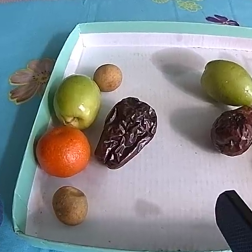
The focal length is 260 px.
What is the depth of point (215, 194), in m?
0.172
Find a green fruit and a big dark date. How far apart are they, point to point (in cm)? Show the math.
Green fruit: pixel (76, 102), depth ≈ 19.8 cm
Big dark date: pixel (127, 132), depth ≈ 18.5 cm
Offset in the image plane ≈ 4.4 cm
Depth offset = 19.8 − 18.5 = 1.3 cm
Distance = √(offset in the image plane² + depth offset²) = √(4.4² + 1.3²) = 4.6 cm
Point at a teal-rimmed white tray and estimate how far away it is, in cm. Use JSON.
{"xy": [40, 120], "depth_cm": 20.1}
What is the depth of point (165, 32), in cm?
27.6
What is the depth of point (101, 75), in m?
0.233
